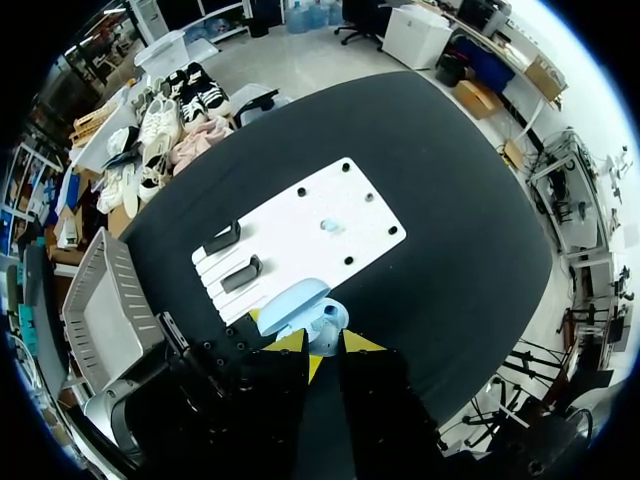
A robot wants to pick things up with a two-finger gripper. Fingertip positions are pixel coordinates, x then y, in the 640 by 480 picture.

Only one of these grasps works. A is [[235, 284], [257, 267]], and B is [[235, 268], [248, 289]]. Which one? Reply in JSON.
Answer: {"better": "B", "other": "too_narrow"}

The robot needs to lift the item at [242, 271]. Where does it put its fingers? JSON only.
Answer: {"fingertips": [[238, 263], [254, 289]]}

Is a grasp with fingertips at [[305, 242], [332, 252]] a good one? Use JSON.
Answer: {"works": false, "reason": "misses"}

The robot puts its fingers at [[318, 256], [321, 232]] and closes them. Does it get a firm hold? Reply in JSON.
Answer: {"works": false, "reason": "finger_hits_object"}

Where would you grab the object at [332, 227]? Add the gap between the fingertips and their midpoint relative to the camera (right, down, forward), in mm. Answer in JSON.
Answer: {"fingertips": [[316, 225], [343, 232]], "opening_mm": 39, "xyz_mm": [8, -31, 291]}

